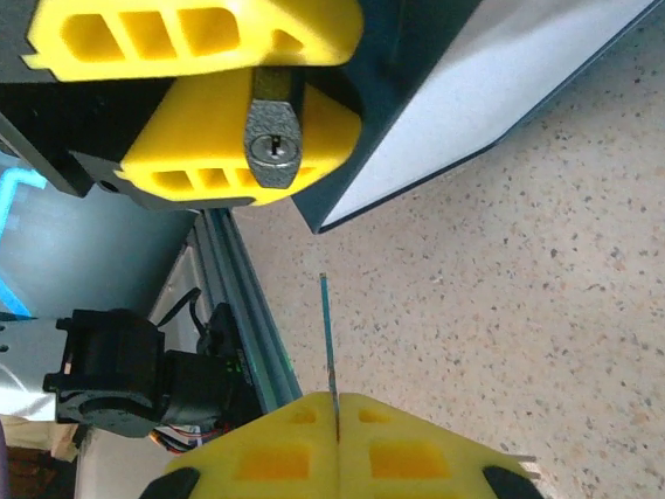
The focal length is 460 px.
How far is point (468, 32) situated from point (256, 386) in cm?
35.9

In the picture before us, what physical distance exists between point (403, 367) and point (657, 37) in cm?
20.7

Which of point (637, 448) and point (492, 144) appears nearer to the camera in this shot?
point (637, 448)

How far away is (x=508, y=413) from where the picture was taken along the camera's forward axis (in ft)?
0.693

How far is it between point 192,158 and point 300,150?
0.033 metres

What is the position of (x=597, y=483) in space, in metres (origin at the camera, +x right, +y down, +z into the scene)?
(0.102, 0.090, 0.175)

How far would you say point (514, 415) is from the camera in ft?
0.685

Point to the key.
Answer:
(327,326)

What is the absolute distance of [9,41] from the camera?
0.086 metres

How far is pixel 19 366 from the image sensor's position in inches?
12.35

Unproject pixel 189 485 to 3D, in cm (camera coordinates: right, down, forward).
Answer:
(-1.9, 3.1, 6.0)

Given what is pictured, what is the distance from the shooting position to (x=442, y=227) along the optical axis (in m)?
0.277

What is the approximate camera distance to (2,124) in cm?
11.0

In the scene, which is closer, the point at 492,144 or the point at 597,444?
the point at 597,444

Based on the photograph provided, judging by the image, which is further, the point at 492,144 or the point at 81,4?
the point at 492,144

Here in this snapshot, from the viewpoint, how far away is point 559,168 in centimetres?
22.5

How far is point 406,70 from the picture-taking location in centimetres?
10.5

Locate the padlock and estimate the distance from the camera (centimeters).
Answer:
[274,143], 10.2 centimeters

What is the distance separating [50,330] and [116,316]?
0.152 feet
